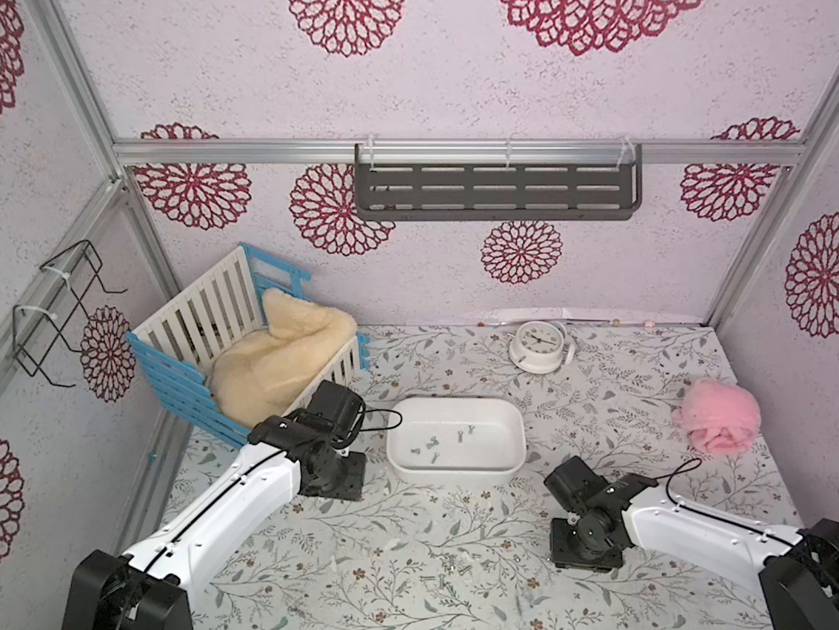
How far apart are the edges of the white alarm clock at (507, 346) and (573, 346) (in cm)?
13.7
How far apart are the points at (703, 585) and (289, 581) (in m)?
0.660
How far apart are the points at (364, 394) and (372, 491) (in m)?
0.222
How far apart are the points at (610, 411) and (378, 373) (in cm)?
48.0
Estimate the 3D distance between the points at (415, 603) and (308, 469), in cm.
37.6
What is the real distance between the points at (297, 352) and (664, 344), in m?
0.791
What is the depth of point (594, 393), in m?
1.128
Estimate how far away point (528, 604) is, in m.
0.858
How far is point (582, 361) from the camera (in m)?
1.183
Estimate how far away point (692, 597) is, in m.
0.862
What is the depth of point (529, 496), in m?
0.977
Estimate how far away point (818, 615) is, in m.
0.438
